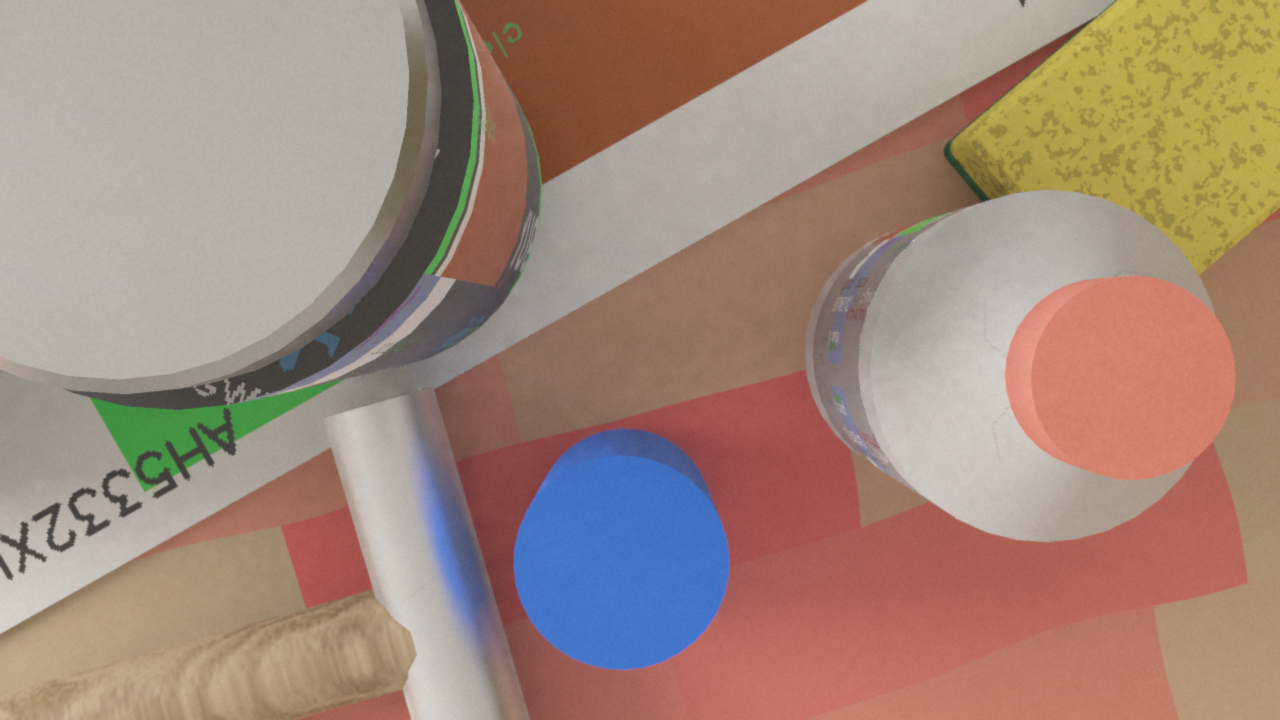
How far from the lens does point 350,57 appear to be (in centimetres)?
15.6

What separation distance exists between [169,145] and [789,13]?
0.608 ft

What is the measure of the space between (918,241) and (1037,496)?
50 millimetres

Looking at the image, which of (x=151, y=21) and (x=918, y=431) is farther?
(x=918, y=431)

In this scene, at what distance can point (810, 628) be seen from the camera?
0.312 m

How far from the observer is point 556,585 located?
9.94 inches

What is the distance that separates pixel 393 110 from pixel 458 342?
146 millimetres

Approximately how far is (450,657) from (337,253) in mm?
150

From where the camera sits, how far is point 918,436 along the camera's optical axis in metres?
0.216

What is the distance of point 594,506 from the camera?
0.252 metres

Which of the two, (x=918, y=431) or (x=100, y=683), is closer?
(x=918, y=431)

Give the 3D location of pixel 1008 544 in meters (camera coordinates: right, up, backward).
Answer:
(0.092, -0.046, -0.312)

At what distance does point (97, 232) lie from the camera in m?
0.157

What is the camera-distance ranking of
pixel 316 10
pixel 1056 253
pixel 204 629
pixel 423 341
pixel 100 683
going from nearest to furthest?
1. pixel 316 10
2. pixel 1056 253
3. pixel 423 341
4. pixel 100 683
5. pixel 204 629

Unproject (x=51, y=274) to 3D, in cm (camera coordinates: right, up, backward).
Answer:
(-7.4, 1.1, -15.7)

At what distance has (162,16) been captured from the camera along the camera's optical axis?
0.512 feet

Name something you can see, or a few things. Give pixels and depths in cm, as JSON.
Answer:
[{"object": "cylinder", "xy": [622, 552], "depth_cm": 25.2}]

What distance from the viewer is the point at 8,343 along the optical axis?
158 millimetres
